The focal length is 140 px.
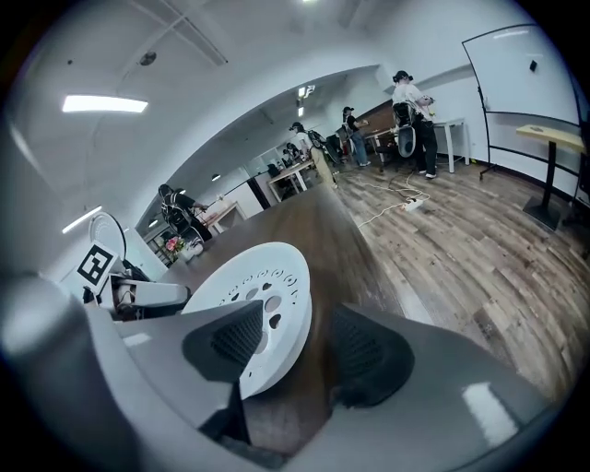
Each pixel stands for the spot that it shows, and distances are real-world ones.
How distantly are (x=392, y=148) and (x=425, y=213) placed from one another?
179.4cm

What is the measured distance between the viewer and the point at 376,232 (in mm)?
1215

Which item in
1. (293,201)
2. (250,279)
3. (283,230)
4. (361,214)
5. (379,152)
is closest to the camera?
(250,279)

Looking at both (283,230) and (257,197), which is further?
(257,197)

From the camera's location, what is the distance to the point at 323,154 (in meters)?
2.454

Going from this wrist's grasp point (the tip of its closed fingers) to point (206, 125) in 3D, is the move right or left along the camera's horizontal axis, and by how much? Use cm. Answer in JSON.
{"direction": "left", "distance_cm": 177.3}

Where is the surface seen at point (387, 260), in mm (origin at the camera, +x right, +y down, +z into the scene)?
(663, 196, 932)

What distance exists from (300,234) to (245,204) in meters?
2.827

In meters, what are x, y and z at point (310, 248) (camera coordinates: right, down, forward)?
(0.019, 0.024, 0.232)

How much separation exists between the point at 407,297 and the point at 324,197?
0.784 metres

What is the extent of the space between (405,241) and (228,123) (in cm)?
320.2

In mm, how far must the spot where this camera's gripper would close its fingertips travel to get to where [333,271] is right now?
81

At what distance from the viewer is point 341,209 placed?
0.958 ft

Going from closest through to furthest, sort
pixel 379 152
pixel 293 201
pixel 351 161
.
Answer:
pixel 293 201 → pixel 379 152 → pixel 351 161

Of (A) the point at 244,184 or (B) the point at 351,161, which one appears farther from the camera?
(B) the point at 351,161

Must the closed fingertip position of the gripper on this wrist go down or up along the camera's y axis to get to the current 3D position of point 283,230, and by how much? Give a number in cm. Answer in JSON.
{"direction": "up", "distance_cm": 6.1}

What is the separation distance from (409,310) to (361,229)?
904 millimetres

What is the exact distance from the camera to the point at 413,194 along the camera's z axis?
138.7cm

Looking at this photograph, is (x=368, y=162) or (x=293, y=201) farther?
(x=368, y=162)

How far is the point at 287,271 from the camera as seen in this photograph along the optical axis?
0.146m

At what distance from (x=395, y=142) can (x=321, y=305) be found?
10.949 ft

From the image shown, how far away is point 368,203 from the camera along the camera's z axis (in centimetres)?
171.7

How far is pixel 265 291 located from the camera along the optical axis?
14.9 centimetres

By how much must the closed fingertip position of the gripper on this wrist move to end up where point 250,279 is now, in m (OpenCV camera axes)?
(-0.055, 0.005, 0.060)

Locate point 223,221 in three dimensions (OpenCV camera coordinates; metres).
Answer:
(-1.686, -0.281, 2.885)

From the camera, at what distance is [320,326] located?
4.68 inches

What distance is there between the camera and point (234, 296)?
157mm
